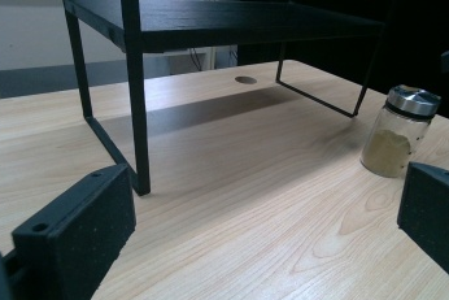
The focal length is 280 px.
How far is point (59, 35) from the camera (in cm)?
140.2
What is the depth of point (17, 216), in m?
0.328
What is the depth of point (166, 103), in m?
0.642
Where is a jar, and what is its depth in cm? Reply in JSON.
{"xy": [400, 131], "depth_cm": 42.2}
